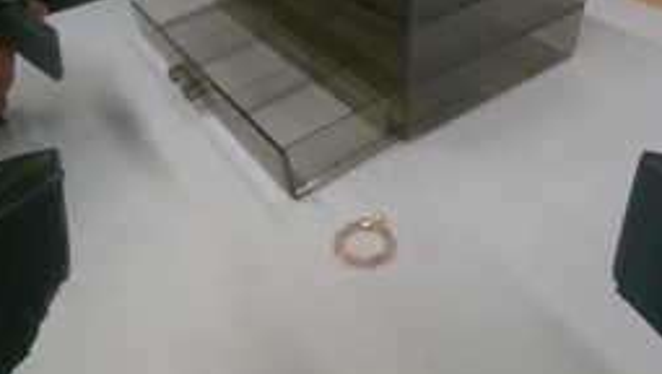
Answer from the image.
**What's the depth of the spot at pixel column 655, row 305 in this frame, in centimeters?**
That's 8.8 cm.

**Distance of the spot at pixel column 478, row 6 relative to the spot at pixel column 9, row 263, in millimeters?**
~256 mm

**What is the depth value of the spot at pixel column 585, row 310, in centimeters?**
Roughly 23.1 cm.

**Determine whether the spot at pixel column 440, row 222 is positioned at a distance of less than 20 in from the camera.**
Yes.

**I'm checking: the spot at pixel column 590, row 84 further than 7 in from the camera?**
Yes.

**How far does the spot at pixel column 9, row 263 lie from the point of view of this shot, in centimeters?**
About 7.0 cm from the camera.

